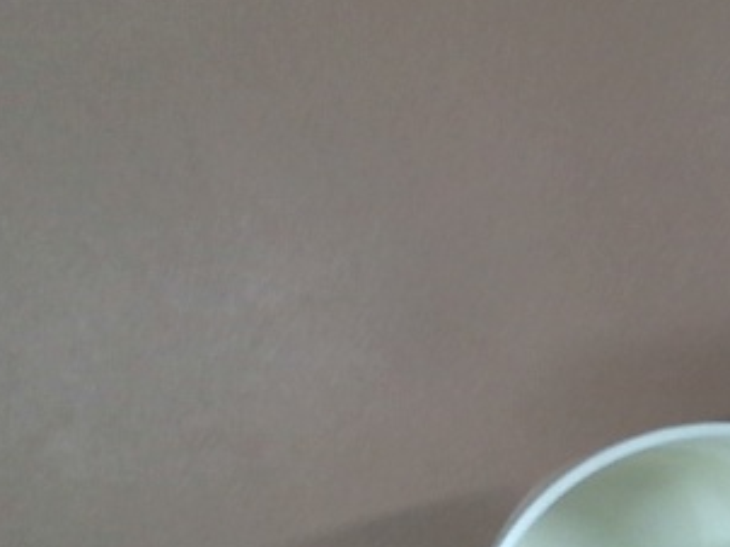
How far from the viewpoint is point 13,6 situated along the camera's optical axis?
11.67 inches

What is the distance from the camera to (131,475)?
10.94 inches

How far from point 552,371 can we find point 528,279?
0.027m

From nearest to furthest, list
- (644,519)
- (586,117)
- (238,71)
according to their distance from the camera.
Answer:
(644,519), (586,117), (238,71)

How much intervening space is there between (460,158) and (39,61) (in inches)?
4.96

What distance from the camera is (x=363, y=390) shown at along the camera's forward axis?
26.6 cm

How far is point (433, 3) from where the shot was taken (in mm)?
271

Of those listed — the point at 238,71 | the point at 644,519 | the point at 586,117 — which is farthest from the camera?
the point at 238,71

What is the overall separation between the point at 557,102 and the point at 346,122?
0.060 metres

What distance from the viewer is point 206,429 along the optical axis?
27.4cm

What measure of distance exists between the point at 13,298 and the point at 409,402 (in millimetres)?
118

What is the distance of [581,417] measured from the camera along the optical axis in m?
0.253

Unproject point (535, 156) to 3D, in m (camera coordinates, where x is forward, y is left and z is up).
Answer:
(0.262, -0.048, 0.033)

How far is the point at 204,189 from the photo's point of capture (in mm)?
280

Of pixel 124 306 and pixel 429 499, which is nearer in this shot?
pixel 429 499

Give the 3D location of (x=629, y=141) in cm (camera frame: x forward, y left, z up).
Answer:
(25.7, -7.4, 3.7)

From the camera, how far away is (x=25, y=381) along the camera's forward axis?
0.286m

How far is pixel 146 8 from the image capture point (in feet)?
0.945

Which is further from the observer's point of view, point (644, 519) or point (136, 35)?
point (136, 35)

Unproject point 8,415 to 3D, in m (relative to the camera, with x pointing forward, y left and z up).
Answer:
(0.287, 0.100, -0.041)

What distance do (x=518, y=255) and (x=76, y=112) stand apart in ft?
0.441

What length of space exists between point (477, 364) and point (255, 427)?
0.213 feet

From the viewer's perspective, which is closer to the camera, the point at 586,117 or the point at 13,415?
the point at 586,117
